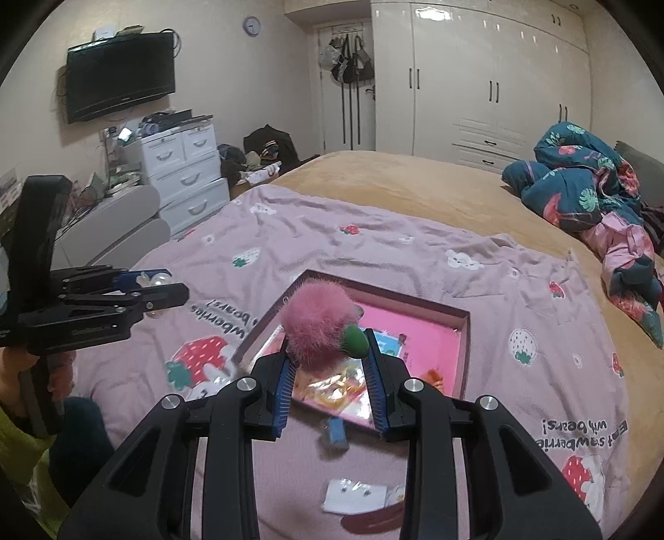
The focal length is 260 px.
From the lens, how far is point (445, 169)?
4.184 feet

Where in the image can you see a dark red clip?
[374,519]

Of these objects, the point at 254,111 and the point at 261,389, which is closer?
the point at 261,389

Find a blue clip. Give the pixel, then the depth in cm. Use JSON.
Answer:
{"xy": [336, 432], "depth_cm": 23.7}

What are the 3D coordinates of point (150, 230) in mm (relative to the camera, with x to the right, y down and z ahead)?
(-930, -221, 1078)

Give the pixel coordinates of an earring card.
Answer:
[353,494]

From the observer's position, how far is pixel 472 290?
447mm

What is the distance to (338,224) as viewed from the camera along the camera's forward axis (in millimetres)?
663

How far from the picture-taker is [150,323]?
0.396 m

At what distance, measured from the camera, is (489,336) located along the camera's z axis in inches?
13.96

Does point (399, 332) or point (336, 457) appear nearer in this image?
point (336, 457)

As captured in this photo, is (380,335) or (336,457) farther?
(380,335)

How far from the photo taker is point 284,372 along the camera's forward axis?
0.286 feet

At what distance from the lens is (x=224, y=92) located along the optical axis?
1655mm

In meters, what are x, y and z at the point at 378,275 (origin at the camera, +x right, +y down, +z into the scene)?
(0.096, 0.004, 0.496)

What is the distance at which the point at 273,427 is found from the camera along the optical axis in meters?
0.061

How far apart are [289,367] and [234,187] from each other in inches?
68.80

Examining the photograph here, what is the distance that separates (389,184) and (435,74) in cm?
183.8

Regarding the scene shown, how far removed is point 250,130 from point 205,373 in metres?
2.402

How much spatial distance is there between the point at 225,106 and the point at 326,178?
151.4 cm
